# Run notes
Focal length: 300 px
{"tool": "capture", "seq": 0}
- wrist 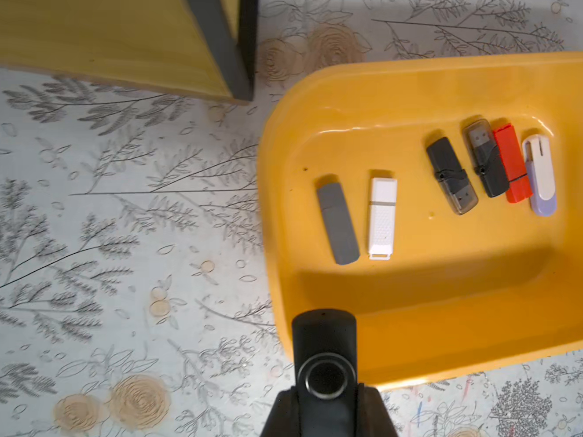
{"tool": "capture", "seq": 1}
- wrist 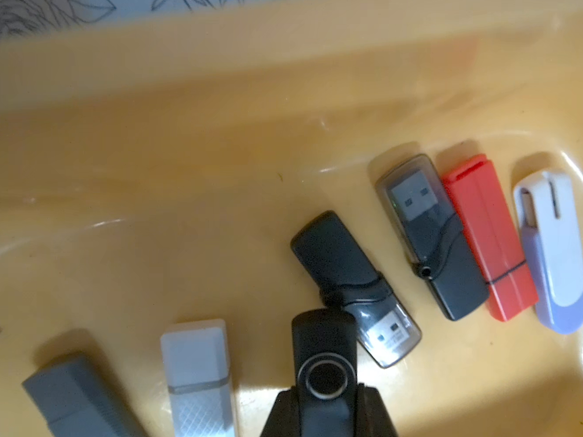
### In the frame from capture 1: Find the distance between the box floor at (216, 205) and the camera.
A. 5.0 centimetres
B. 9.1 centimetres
B. 9.1 centimetres

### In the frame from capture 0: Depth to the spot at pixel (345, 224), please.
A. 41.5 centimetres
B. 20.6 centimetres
B. 20.6 centimetres

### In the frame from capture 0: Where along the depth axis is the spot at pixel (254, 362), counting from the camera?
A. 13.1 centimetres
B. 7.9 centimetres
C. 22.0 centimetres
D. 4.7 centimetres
C. 22.0 centimetres

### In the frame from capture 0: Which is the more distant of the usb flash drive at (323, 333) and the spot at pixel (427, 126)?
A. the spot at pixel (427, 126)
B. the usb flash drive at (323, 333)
A. the spot at pixel (427, 126)

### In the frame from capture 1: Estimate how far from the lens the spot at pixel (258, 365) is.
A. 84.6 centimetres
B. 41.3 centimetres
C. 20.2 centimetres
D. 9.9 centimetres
D. 9.9 centimetres

